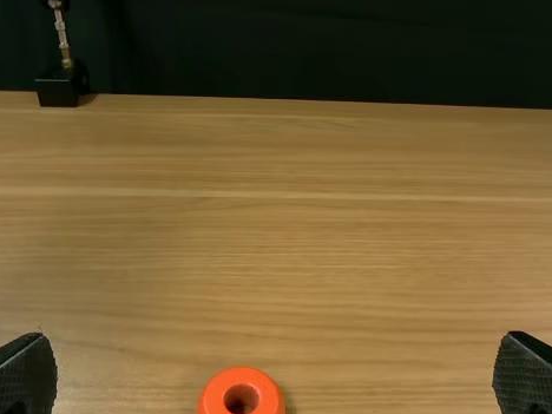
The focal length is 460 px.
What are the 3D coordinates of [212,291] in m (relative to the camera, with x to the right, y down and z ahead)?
(-0.043, 0.058, 0.315)

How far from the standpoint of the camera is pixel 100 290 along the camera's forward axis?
0.310 metres

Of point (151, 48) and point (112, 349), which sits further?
point (151, 48)

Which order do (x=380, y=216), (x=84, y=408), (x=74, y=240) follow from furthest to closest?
(x=380, y=216) > (x=74, y=240) > (x=84, y=408)

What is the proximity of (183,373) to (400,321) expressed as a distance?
0.141m

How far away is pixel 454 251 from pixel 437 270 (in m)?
0.030

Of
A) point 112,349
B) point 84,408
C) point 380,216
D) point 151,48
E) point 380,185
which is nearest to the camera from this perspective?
point 84,408

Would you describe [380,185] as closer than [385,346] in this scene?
No

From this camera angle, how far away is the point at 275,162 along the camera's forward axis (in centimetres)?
46.7

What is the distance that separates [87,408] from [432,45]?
620 millimetres

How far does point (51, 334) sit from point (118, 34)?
0.500m

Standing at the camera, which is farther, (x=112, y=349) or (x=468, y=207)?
(x=468, y=207)

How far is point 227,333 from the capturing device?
0.941ft

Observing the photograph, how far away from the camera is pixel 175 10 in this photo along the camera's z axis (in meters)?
0.627

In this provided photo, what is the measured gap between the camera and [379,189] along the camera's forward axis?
436 mm

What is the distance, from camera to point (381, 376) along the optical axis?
26.7cm

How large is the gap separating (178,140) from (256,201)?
0.140 metres

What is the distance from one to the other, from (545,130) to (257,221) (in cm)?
41.2

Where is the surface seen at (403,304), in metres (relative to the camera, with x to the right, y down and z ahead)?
(0.087, 0.066, 0.314)

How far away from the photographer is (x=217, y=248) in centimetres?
35.2

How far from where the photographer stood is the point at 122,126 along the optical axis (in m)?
0.517

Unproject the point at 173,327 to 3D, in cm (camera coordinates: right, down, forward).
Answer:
(-6.4, 7.5, 28.8)

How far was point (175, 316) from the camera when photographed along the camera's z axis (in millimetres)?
296
